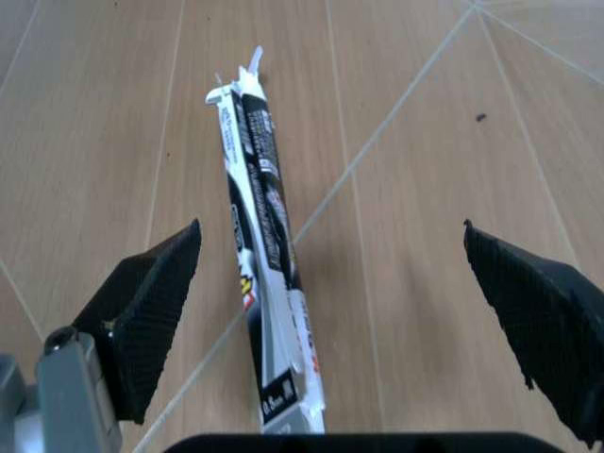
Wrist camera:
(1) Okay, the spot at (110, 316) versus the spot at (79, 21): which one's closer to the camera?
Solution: The spot at (110, 316)
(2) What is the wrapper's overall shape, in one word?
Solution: Elongated
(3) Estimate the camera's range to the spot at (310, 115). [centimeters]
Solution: 25 centimetres
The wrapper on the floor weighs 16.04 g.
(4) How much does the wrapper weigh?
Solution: 16.04 g
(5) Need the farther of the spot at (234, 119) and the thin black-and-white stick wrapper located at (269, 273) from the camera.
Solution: The spot at (234, 119)
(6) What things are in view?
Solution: A printed wrapper, a tiled floor and gripper fingers
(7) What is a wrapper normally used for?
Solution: It is used to enclose and protect a product.
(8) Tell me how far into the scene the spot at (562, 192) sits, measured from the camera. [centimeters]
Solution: 22 centimetres
